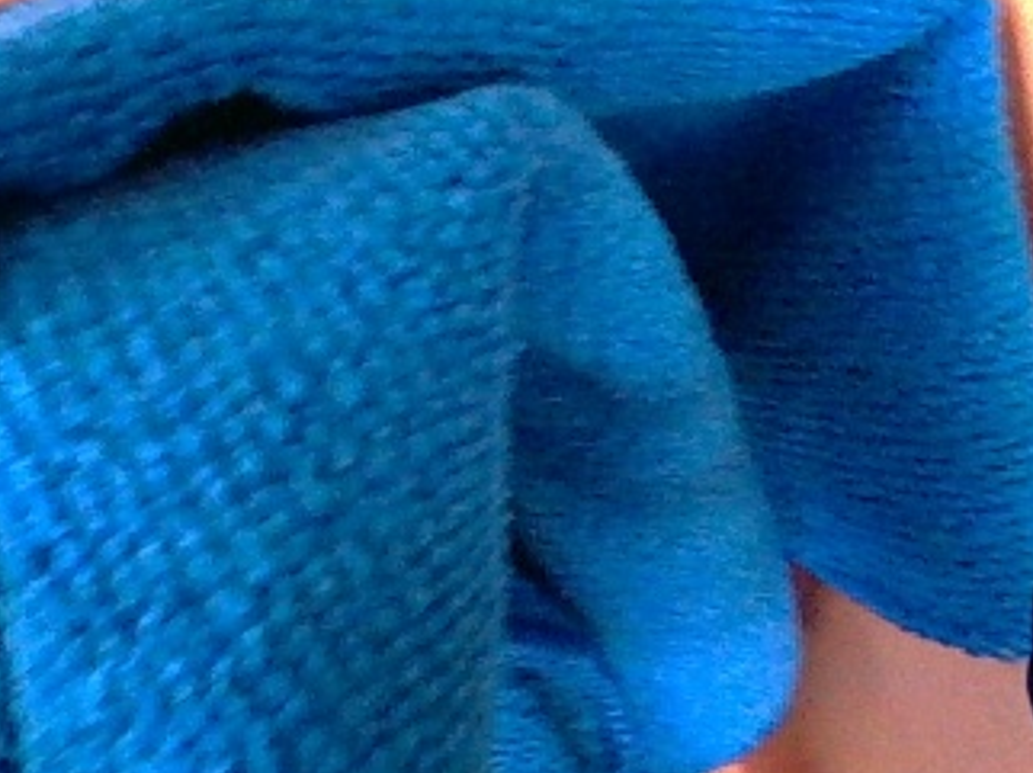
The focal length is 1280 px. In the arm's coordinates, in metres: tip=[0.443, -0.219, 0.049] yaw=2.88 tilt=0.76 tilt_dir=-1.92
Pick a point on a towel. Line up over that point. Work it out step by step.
Towel: pixel (309, 492)
Going straight down, the gripper lands at: (347, 607)
Error right in the image ≈ -0.015 m
Error up in the image ≈ 0.005 m
Image right, in the arm's axes = (cos(yaw), sin(yaw)) = (cos(2.88), sin(2.88)) = (-0.966, 0.259)
Image up, in the arm's axes = (-sin(yaw), cos(yaw)) = (-0.259, -0.966)
Move = error right × image right + error up × image up = -0.015 × (-0.966, 0.259) + 0.005 × (-0.259, -0.966) = (0.013, -0.009) m
New position = tip + move = (0.443, -0.219) + (0.013, -0.009) = (0.456, -0.228) m
Length of the move = √(0.013² + (-0.009)²) = 0.016 m
Lined up before the move (within 0.02 m)? 0.016 < 0.02, so yes
